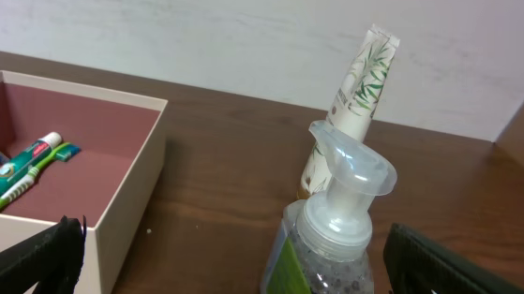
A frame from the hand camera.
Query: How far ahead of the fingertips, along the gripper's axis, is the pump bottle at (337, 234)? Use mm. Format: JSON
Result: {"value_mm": 51}
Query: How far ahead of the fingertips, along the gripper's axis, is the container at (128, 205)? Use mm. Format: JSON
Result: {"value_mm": 124}
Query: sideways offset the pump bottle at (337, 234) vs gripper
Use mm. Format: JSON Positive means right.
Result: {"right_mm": 54}
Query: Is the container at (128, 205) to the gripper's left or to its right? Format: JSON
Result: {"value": "left"}
